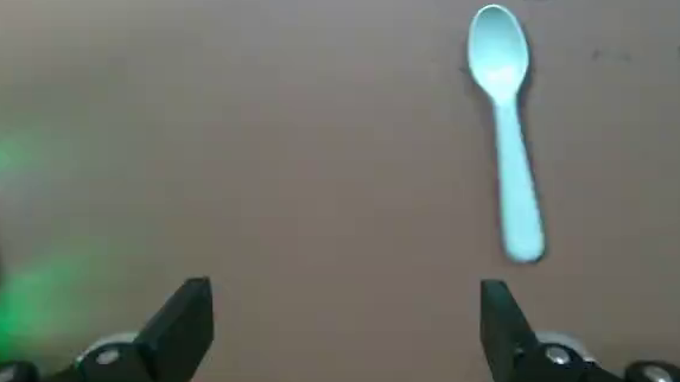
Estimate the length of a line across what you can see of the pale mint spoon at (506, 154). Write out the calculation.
Physical size ≈ 15.3 cm
Endpoints: (494, 4), (515, 260)
Size in the image = √((515 - 494)² + (260 - 4)²) = 257 px
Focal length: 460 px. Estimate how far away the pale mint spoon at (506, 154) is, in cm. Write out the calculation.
Depth = focal length × physical size / size in the image = 460 × 15.3 / 257 = 27.4 cm
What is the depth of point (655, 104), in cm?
24.7
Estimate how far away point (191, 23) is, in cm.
32.9
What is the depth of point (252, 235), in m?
0.341
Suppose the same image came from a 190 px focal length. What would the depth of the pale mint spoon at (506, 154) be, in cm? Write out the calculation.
Depth = focal length × physical size / size in the image = 190 × 15.3 / 257 = 11.3 cm
